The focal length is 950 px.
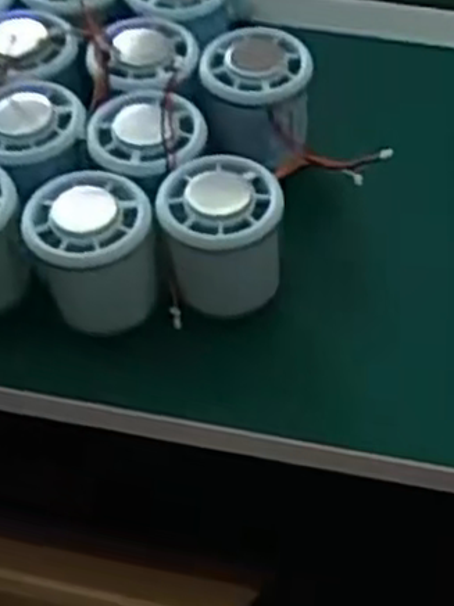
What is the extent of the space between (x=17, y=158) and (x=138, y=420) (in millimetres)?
137

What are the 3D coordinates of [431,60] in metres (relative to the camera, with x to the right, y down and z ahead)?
(0.126, -0.148, 0.596)

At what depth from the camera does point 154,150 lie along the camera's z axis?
0.46 meters

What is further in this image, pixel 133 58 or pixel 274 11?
pixel 274 11

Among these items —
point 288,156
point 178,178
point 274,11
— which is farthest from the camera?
point 274,11

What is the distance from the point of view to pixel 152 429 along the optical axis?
0.45 metres

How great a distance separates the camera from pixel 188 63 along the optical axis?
0.51m

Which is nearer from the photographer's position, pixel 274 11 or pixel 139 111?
pixel 139 111

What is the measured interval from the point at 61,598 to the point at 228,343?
0.16 metres

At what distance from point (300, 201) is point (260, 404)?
105 mm

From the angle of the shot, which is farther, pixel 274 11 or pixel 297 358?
pixel 274 11

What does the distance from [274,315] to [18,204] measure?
0.13 meters

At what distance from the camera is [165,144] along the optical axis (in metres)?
0.47

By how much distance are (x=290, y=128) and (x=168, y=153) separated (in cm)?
7.5

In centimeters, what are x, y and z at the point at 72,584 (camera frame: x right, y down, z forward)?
(-7.9, 14.4, 47.9)

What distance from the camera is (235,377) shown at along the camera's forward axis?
48.3 cm

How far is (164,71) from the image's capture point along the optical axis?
1.663 feet

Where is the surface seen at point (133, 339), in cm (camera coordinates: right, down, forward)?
(-4.6, 1.8, 47.6)

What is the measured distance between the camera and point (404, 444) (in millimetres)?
473

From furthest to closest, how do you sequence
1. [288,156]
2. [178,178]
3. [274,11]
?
[274,11]
[288,156]
[178,178]

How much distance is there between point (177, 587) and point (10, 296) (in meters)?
0.17

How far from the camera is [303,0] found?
641mm

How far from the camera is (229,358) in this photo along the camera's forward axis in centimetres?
48.0
